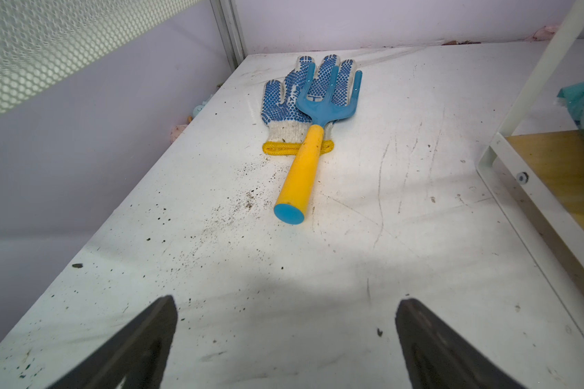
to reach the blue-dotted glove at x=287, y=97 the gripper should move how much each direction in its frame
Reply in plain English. Shift 4 mm left, 40 mm up and 256 mm forward.
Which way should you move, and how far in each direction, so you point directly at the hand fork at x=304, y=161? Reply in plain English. I'd say 12 mm right and 8 mm up.
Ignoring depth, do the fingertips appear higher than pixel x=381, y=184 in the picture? No.
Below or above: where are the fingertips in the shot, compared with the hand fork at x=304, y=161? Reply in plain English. In the shot, the fingertips are below the hand fork at x=304, y=161.
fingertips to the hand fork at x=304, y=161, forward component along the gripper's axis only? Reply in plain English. 128 mm.
